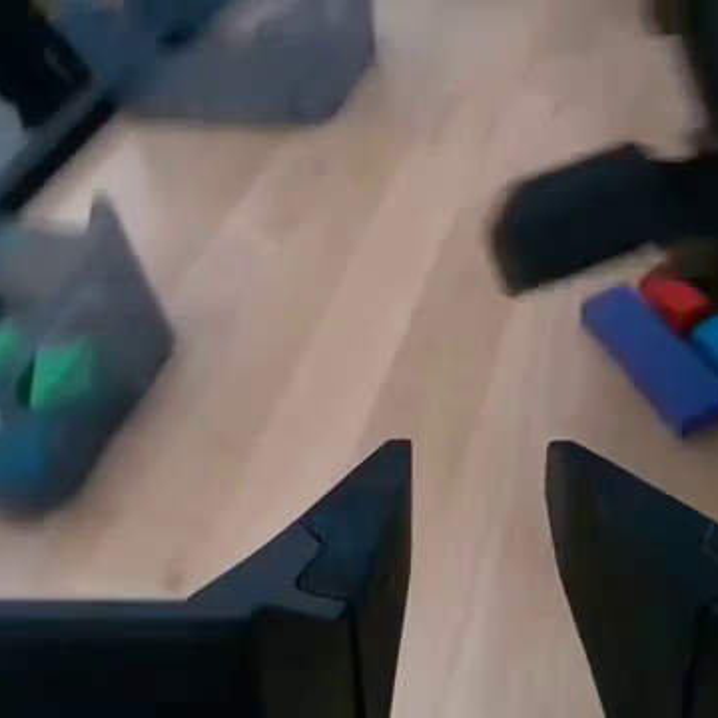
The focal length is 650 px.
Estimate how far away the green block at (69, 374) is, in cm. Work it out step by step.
Physical size ≈ 2.6 cm
Edges: (32, 374), (92, 374)
Size in the image = 92 - 32 = 60 px
Depth = focal length · physical size / size in the image = 650 · 2.6 / 60 = 28.2 cm
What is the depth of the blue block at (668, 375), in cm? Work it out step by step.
Physical size ≈ 7.7 cm
Edges: (594, 297), (717, 426)
Size in the image = √((717 - 594)² + (426 - 297)²) = 178 px
Depth = focal length · physical size / size in the image = 650 · 7.7 / 178 = 28.1 cm
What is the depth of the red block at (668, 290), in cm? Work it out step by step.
Physical size ≈ 3.1 cm
Edges: (652, 272), (697, 322)
Size in the image = √((697 - 652)² + (322 - 272)²) = 67 px
Depth = focal length · physical size / size in the image = 650 · 3.1 / 67 = 30.1 cm
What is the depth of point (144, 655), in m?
0.035
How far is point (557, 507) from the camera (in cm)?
9.6
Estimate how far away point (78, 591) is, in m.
0.263
